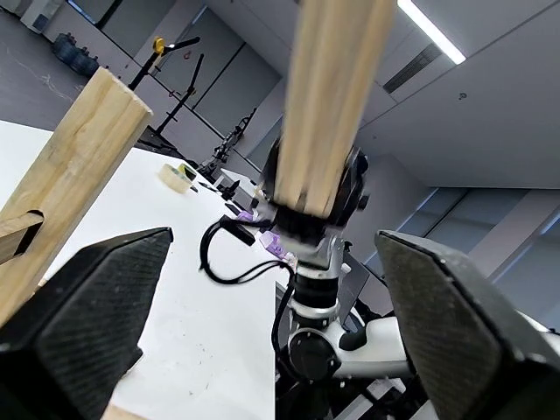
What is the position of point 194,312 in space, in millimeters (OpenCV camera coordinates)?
(-150, 153, 458)

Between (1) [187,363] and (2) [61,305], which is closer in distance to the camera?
(2) [61,305]

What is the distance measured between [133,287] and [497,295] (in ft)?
0.30

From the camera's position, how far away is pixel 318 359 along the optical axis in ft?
1.20

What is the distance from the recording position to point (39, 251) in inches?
7.09

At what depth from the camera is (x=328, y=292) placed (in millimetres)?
365

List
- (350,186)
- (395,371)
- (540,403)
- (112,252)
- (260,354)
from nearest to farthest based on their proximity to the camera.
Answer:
1. (540,403)
2. (112,252)
3. (350,186)
4. (395,371)
5. (260,354)

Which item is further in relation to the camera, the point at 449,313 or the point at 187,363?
the point at 187,363

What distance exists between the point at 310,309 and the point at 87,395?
1.092ft

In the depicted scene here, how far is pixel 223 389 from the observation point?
14.44 inches

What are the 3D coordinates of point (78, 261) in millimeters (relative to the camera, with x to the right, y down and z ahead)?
(-49, 9, 63)

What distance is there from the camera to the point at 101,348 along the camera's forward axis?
62 mm

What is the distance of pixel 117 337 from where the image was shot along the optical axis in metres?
0.07

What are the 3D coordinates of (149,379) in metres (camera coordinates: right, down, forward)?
(-0.153, 0.179, 0.307)

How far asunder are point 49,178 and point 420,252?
22.1 cm

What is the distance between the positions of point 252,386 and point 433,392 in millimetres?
411

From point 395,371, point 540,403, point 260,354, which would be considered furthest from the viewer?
point 260,354

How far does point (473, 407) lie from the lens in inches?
2.03

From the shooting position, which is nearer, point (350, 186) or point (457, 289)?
point (457, 289)

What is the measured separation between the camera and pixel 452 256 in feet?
0.22

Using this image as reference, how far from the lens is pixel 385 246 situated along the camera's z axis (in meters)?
0.09

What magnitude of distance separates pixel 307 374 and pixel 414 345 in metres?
0.35

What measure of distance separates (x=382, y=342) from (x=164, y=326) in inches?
12.04
